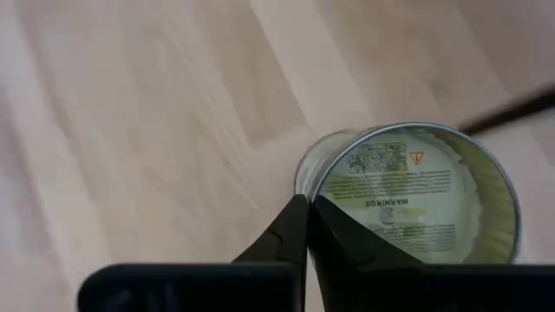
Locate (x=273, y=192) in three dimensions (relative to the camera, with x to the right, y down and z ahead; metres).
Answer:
(-0.004, 0.028, 0.225)

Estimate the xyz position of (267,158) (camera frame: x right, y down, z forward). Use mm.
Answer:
(-9, 1, 228)

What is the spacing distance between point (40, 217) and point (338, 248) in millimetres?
289

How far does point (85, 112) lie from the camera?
0.819ft

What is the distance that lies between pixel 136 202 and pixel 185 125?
0.08m

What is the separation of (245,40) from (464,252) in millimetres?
214

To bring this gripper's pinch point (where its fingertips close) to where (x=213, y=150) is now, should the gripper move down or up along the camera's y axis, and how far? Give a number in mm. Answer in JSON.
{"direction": "up", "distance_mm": 24}

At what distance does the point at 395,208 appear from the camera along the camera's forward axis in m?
0.13

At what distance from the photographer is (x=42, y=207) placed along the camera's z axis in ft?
0.81

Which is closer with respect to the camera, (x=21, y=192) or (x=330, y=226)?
(x=330, y=226)

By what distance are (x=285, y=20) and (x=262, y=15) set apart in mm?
21

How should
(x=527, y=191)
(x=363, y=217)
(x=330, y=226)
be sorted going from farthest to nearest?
(x=527, y=191)
(x=363, y=217)
(x=330, y=226)

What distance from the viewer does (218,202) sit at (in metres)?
0.23

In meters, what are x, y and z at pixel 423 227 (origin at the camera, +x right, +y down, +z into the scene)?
(0.067, 0.032, 0.129)

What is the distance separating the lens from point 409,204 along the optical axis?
12.9cm

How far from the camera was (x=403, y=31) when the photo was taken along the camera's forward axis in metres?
0.23

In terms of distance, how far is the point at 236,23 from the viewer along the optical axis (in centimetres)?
24.1

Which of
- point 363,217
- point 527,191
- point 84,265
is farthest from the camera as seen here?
point 84,265

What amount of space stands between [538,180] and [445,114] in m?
0.08

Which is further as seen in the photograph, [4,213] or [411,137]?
[4,213]

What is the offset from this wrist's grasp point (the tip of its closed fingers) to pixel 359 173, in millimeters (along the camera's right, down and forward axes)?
(26, -11, 18)

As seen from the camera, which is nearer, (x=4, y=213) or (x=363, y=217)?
(x=363, y=217)

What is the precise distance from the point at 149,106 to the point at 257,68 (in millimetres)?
100

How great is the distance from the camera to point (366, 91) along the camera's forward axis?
224mm

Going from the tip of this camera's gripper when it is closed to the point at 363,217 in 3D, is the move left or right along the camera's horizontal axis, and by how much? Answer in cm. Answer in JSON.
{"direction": "right", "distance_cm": 2.8}

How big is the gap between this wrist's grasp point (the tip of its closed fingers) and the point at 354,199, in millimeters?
30

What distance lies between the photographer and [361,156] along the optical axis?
12.8 cm
